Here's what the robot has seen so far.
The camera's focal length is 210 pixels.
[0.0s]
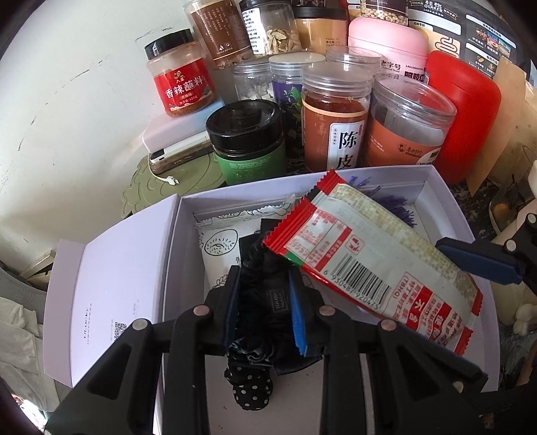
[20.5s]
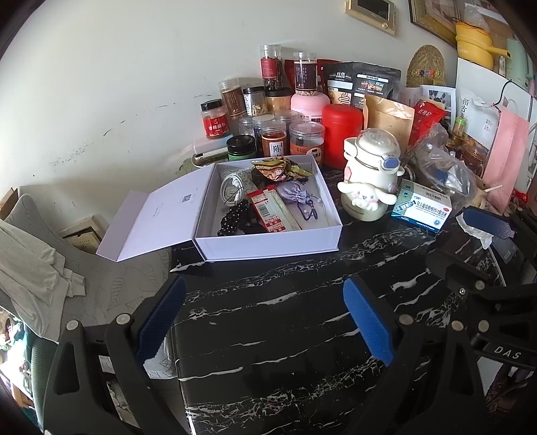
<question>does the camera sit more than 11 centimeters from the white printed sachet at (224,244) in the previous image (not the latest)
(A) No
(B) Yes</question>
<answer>B</answer>
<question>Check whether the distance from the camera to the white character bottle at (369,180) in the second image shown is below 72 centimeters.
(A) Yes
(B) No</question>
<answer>A</answer>
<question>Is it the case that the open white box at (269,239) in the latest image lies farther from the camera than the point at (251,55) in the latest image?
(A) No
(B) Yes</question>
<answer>A</answer>
